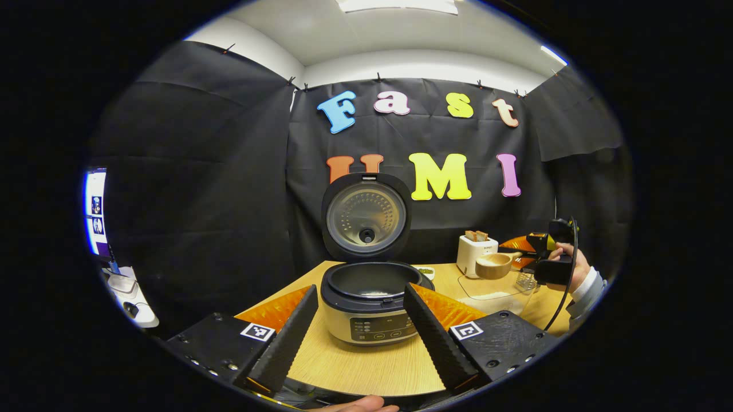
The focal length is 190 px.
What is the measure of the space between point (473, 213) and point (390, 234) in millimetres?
715

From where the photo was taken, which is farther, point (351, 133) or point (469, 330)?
point (351, 133)

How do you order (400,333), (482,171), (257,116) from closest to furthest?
(400,333), (257,116), (482,171)

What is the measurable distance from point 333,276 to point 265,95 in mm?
1191

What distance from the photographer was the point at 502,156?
0.877 metres

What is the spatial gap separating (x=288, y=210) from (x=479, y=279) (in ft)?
3.448

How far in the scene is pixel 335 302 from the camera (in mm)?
263

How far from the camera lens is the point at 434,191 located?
971 millimetres

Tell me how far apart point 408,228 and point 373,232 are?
91mm

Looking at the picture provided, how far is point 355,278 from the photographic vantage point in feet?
1.355

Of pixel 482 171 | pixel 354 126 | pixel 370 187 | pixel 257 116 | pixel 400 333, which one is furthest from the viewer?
pixel 354 126

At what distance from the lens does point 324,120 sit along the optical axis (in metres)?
1.065

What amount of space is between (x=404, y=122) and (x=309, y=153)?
62.3cm

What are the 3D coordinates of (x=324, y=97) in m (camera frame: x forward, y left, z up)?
(1.065, 0.298, 0.891)

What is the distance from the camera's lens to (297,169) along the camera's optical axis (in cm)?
102.0

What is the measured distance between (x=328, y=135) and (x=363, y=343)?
1.163 metres

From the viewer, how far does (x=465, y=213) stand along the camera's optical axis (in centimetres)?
92.5

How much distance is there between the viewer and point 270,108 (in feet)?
2.825

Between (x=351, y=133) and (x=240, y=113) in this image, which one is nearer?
(x=240, y=113)

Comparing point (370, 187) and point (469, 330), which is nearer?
point (469, 330)

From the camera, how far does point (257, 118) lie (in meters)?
0.795

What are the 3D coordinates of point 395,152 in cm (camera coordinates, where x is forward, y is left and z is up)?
(101.3, -17.1, 36.1)

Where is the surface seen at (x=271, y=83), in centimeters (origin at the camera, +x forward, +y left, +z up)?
(81.4, 62.6, 93.3)
